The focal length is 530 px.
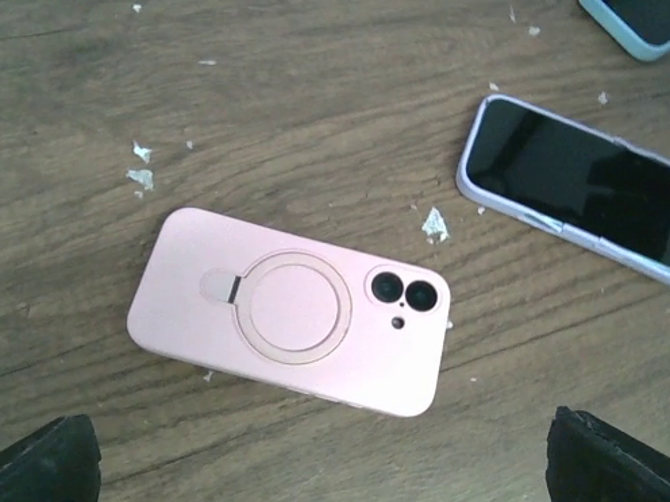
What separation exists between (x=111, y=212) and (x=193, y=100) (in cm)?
8.3

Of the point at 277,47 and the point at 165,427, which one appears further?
the point at 277,47

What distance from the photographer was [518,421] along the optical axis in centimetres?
26.8

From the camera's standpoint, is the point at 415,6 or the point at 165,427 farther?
the point at 415,6

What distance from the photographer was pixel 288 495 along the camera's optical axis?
23.8 centimetres

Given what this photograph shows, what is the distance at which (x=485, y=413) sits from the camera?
0.874 feet

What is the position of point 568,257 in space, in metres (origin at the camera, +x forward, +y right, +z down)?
(0.308, 0.134, 0.004)

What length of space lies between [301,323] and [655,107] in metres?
0.288

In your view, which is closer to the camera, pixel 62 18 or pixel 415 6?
pixel 62 18

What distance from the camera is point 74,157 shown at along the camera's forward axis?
0.926 feet

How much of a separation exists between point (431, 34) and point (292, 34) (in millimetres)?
94

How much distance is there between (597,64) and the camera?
36.8cm

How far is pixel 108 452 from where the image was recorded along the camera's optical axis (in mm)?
233

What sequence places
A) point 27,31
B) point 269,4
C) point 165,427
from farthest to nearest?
point 269,4
point 27,31
point 165,427

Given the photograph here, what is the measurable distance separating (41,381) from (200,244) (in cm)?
9.7

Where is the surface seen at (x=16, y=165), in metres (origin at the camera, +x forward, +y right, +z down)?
(0.275, -0.170, -0.046)

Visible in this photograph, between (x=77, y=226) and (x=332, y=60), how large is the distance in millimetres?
182

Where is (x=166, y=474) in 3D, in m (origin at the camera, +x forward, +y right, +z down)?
(0.233, -0.076, 0.100)

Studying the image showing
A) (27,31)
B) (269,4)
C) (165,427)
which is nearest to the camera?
(165,427)

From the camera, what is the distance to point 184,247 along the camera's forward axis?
26.1 centimetres

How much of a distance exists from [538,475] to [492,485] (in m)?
0.024

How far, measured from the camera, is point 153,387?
24.6 cm

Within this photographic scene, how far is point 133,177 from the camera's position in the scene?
11.15 inches
